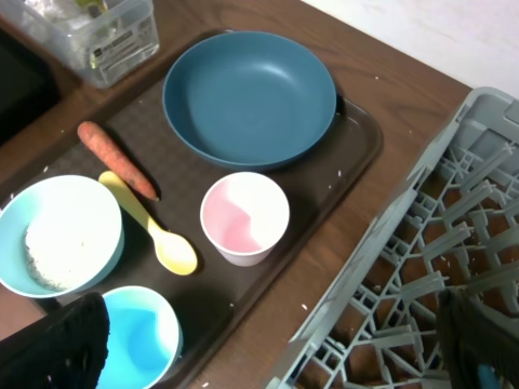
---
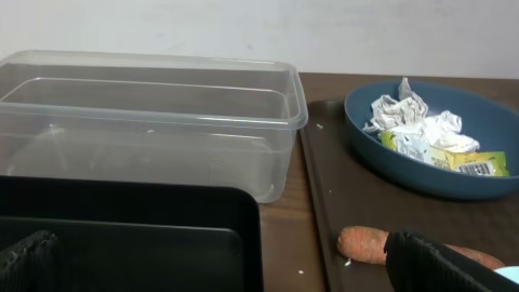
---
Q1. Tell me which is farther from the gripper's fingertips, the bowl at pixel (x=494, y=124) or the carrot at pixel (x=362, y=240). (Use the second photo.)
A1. bowl

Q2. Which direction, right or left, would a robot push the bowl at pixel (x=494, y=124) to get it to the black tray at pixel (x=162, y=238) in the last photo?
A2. left

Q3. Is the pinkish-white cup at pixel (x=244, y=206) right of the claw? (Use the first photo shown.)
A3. No.

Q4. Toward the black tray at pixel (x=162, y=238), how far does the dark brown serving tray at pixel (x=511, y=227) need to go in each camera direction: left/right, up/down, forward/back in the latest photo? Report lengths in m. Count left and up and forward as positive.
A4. 0.313, -0.003, -0.018

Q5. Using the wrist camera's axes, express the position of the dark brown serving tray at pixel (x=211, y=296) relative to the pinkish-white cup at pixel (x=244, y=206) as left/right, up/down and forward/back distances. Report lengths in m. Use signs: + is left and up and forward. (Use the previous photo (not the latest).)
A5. 0.034, -0.090, 0.001

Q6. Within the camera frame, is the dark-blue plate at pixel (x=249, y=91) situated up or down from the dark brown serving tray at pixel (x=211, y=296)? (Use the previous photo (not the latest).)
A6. up

